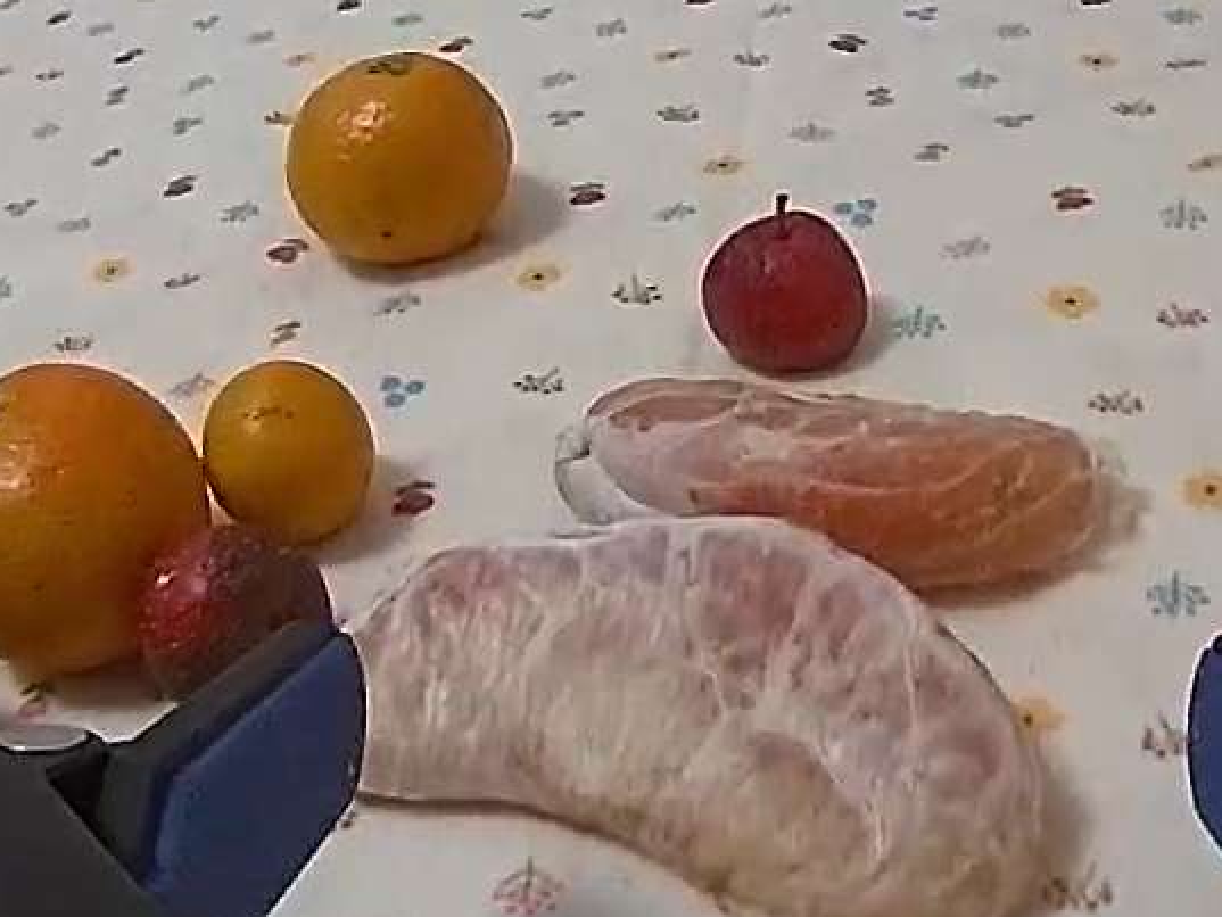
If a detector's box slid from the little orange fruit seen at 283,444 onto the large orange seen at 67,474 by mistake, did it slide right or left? left
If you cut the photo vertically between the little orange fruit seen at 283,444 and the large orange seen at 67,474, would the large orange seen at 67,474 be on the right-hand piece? no
